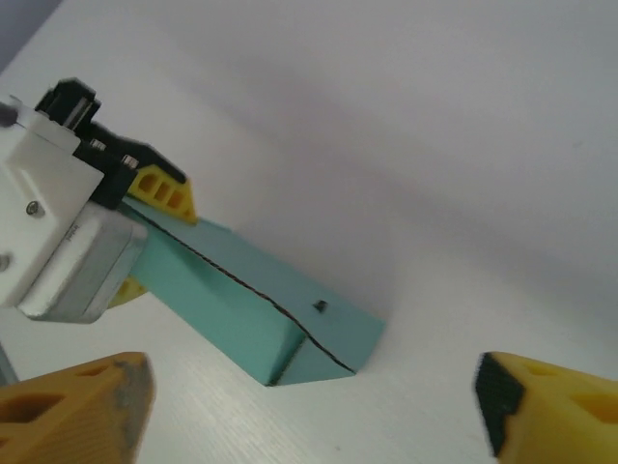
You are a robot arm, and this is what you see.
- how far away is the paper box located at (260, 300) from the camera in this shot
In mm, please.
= 151
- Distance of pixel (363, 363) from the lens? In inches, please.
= 9.8
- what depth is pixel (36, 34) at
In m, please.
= 0.574
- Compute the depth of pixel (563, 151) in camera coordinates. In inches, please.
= 9.9
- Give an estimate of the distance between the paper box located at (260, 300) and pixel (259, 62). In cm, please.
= 30.5
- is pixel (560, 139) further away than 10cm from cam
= yes
